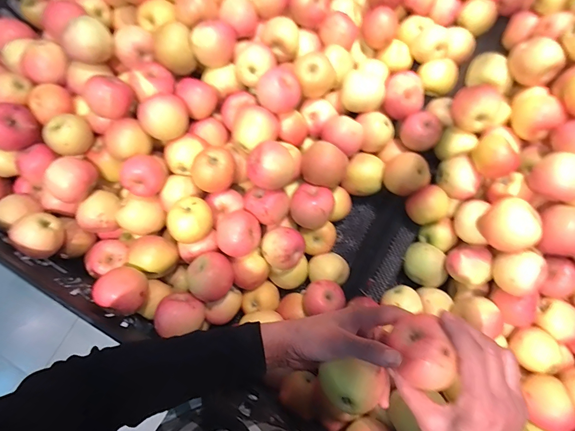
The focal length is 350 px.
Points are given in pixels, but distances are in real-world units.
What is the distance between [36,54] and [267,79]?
0.37 meters

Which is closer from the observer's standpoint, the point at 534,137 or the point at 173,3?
the point at 534,137

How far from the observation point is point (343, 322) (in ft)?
1.12

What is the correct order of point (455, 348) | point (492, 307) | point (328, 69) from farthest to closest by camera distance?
point (328, 69) → point (492, 307) → point (455, 348)

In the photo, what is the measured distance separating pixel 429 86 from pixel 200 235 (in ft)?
1.54

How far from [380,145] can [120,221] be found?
0.43 meters

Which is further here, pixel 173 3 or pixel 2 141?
pixel 173 3

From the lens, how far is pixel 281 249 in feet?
1.59

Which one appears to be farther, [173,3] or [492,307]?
[173,3]

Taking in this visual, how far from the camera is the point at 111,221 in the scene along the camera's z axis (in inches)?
20.63

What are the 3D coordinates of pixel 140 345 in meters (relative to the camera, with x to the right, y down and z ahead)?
(-0.151, 0.134, 0.355)

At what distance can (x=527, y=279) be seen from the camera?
43.2 centimetres

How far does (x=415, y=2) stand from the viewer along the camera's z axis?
0.62 meters

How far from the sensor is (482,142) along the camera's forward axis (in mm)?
492

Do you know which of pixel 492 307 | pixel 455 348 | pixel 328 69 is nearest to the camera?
pixel 455 348

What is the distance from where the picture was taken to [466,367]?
0.28 m

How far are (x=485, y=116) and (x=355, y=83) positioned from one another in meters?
0.20

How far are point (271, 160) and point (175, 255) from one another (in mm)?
198

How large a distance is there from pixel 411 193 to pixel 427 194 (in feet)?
0.08

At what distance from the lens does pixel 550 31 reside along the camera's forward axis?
0.52 metres

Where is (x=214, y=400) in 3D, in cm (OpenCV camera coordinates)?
(-8.3, 21.2, 39.5)

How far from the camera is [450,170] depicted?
1.705ft

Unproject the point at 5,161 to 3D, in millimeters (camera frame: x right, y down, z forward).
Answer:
(-435, -84, 534)
